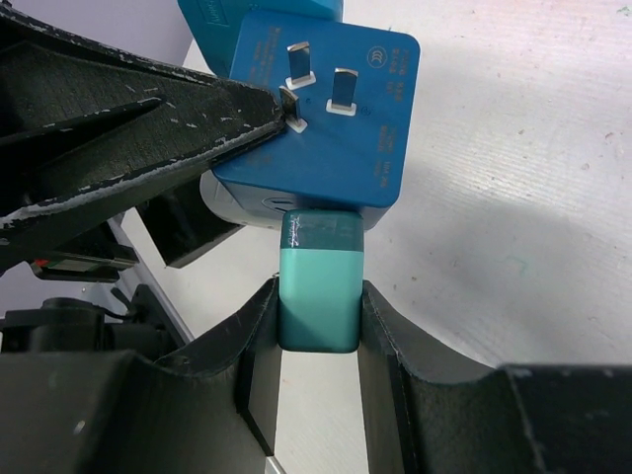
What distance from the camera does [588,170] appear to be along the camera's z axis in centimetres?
20.5

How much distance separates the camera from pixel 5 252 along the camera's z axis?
96 millimetres

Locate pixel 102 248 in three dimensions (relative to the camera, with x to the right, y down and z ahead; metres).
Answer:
(-0.085, 0.002, 0.148)

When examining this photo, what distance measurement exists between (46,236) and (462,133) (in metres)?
0.237

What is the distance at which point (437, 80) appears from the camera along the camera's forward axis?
10.83 inches

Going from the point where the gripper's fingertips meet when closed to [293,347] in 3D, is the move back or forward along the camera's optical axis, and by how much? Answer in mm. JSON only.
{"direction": "back", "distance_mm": 30}

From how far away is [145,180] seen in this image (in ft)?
0.336

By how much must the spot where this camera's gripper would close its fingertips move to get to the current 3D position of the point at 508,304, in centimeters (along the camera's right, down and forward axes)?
(10.6, 1.7, 7.0)

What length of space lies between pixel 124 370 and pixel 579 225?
0.750ft

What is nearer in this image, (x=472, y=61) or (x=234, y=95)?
(x=234, y=95)

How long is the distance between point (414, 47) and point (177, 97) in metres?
0.076

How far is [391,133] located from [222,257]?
32.1cm

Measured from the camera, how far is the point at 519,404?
0.031 m

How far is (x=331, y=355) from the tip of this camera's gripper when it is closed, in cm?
16.0

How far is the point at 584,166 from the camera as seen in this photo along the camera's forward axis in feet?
0.679

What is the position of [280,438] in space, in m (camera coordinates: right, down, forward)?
(-0.035, 0.159, 0.314)

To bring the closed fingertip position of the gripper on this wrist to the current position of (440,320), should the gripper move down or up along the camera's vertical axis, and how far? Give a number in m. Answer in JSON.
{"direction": "down", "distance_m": 0.031}

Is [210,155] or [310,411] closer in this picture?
[210,155]

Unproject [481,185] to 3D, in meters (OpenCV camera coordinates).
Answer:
(0.098, -0.036, 0.242)

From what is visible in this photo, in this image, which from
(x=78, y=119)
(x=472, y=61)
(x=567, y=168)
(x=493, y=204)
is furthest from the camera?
(x=472, y=61)

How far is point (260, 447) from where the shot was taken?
0.288 ft

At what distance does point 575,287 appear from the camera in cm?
20.0

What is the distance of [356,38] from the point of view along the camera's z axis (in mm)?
124

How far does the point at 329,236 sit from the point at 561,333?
0.153m

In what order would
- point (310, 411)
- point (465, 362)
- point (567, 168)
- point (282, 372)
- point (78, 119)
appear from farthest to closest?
point (282, 372) > point (310, 411) > point (567, 168) > point (78, 119) > point (465, 362)

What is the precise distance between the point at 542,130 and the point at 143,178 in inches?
8.59

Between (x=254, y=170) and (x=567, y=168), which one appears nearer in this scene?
(x=254, y=170)
